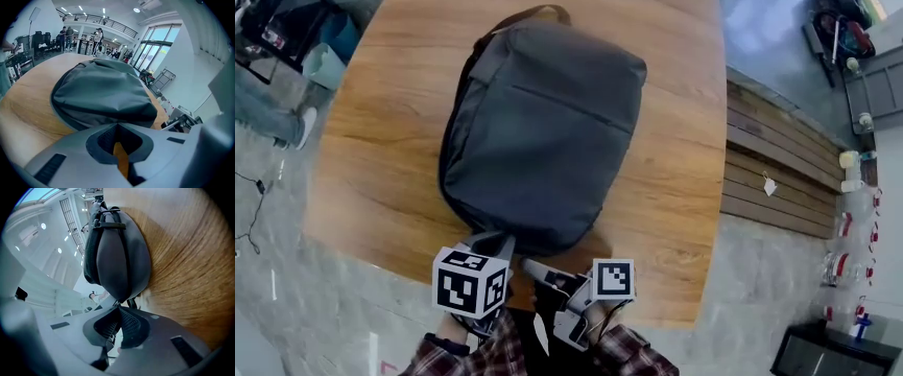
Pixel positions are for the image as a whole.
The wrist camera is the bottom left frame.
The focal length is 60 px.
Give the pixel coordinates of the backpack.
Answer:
(113, 250)

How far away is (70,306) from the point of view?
193.5cm

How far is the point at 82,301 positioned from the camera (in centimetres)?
302.6

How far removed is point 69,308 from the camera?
1.83m
